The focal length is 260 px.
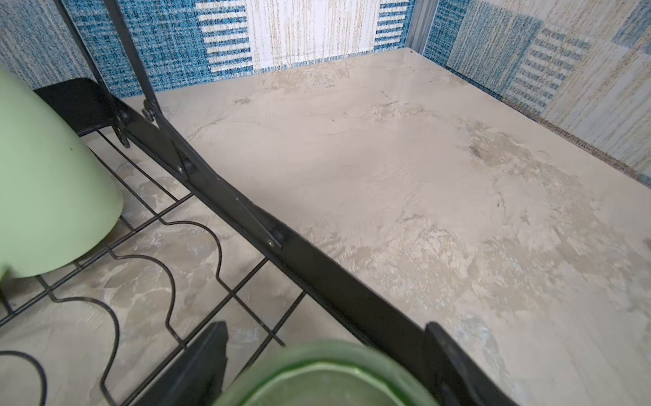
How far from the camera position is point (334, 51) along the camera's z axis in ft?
1.553

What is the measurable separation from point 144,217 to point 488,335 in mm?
266

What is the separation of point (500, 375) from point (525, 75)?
1.412 ft

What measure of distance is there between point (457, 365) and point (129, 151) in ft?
1.002

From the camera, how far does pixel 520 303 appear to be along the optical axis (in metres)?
0.199

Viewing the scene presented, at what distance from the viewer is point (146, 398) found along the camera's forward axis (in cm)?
6.2

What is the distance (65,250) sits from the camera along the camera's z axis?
6.38 inches

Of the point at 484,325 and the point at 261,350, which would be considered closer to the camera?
the point at 261,350

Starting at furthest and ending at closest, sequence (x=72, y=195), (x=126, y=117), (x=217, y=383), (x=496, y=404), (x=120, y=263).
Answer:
(x=126, y=117)
(x=120, y=263)
(x=72, y=195)
(x=217, y=383)
(x=496, y=404)

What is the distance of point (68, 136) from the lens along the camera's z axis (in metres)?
0.149

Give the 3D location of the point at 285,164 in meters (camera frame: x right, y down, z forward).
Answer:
(-0.043, -0.039, 0.271)

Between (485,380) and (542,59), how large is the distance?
0.484 meters

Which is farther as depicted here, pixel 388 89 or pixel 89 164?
pixel 388 89

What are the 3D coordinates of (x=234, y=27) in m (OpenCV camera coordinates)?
(-0.136, -0.247, 0.376)

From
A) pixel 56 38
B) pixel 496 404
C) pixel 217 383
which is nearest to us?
pixel 496 404

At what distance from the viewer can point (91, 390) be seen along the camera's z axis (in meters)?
0.138

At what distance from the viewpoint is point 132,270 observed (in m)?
0.178

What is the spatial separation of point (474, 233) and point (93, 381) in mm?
282

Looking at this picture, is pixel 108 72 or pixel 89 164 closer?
pixel 89 164

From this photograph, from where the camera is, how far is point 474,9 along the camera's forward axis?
1.418 ft

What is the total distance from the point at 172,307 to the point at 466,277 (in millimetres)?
213

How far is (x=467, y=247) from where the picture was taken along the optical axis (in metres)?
0.226

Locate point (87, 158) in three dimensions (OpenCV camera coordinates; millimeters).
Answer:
(-149, -27, 160)
